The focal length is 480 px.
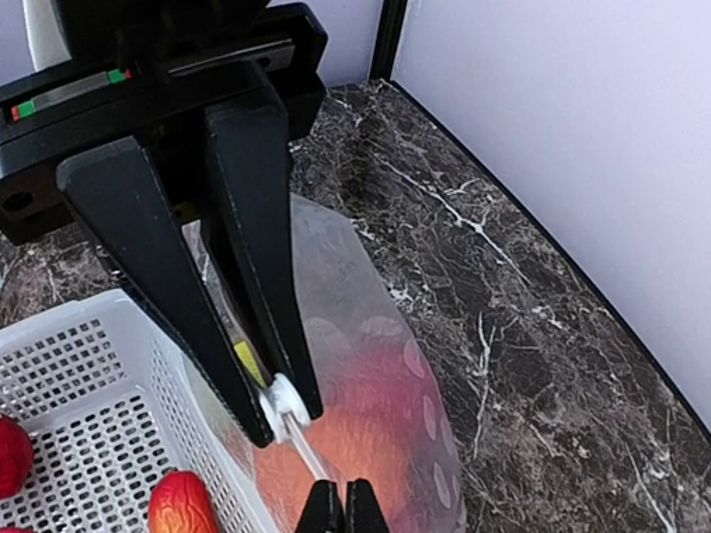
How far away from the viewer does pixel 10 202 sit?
91 millimetres

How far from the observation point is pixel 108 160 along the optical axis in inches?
3.52

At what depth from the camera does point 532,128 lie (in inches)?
24.35

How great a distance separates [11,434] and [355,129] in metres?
0.59

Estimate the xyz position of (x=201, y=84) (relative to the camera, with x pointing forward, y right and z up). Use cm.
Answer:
(10.1, -3.5, 4.2)

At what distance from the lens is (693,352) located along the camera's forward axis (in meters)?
0.49

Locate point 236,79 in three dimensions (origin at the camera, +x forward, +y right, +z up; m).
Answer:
(0.104, -0.028, 0.044)

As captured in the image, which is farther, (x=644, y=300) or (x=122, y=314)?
(x=644, y=300)

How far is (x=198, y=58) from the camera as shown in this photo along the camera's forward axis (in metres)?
0.10

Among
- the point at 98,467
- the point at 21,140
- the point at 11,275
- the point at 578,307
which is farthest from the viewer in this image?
the point at 578,307

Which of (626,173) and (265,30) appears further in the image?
(626,173)

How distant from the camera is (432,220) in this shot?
1.988ft

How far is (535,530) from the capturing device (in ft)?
1.26

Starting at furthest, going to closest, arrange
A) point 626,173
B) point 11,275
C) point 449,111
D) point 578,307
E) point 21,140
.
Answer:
1. point 449,111
2. point 578,307
3. point 626,173
4. point 11,275
5. point 21,140

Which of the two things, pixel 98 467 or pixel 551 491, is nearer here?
pixel 98 467

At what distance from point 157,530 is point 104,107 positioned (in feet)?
1.05

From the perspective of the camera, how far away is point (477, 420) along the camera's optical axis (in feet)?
1.47

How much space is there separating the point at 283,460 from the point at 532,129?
1.821 feet

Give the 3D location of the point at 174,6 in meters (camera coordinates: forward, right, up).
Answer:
(0.060, -0.026, 0.038)

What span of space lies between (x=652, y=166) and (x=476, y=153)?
0.30m

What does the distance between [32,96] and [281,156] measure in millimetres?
61

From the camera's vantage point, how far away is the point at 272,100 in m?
0.11
